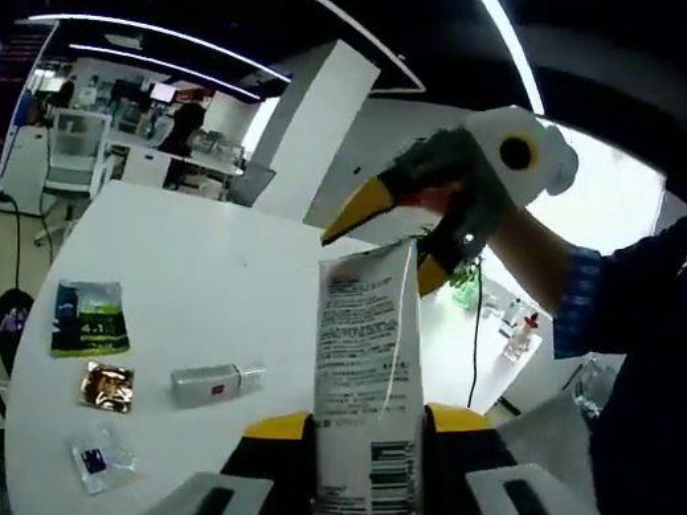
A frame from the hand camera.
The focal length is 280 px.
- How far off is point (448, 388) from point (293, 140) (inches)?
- Looks like 113.7 inches.
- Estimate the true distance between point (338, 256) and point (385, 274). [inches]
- It comes to 39.8 inches.
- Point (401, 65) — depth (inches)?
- Depth: 104.4 inches.
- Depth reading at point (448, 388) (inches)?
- Roughly 20.1 inches.
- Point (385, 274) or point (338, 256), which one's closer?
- It looks like point (385, 274) is nearer.
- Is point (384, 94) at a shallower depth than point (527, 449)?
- No.
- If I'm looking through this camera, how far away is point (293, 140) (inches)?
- Roughly 111.2 inches from the viewpoint.
